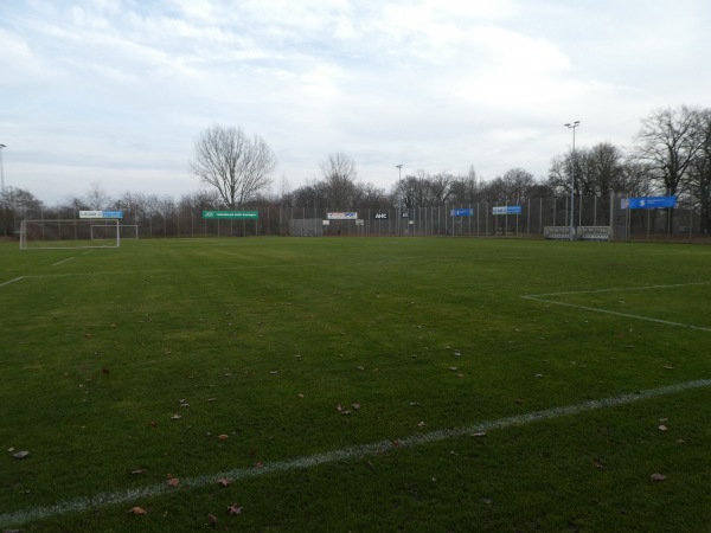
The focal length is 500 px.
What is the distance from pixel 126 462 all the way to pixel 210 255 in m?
23.4

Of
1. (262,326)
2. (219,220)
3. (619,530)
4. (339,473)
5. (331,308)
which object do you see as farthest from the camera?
(219,220)

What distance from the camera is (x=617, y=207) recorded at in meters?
44.8

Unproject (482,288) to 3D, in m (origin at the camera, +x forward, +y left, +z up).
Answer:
(12.15, -3.10, -0.53)

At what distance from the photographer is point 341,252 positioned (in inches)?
1087

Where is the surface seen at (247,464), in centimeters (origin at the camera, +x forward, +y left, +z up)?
(340, 74, -135)

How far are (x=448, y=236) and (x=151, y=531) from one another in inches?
2561

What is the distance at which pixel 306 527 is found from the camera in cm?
272

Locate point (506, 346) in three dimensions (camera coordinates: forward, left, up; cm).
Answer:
(653, -198, -105)

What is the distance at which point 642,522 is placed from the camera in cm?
273

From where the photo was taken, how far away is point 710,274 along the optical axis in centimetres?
1515

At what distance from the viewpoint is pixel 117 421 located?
13.8 ft

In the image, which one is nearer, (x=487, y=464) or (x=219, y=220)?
(x=487, y=464)

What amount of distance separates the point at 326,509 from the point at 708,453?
272 cm

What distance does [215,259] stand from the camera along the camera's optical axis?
22422 mm

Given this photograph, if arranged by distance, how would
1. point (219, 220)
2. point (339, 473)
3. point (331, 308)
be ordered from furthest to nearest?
point (219, 220) → point (331, 308) → point (339, 473)

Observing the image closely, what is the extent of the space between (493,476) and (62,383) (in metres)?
4.42

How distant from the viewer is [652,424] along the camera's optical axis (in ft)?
13.1

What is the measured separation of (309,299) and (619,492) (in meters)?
8.11

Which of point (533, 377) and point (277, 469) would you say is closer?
point (277, 469)

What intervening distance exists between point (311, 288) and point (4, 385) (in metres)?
7.77

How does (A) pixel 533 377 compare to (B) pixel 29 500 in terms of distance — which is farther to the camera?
(A) pixel 533 377

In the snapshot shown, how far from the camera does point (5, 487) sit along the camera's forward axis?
3.15m
